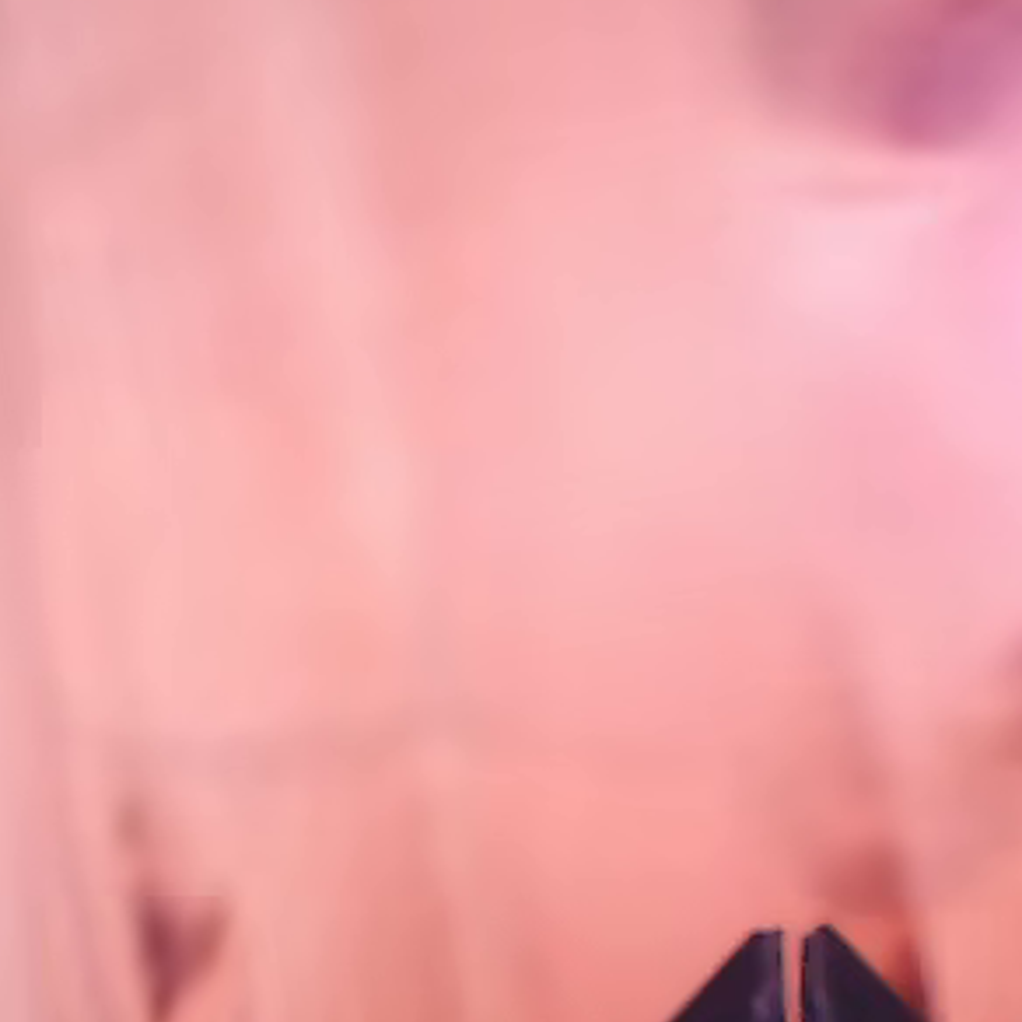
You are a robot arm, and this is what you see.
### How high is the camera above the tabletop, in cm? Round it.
about 17 centimeters

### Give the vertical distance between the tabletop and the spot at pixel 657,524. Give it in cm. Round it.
about 0 centimeters

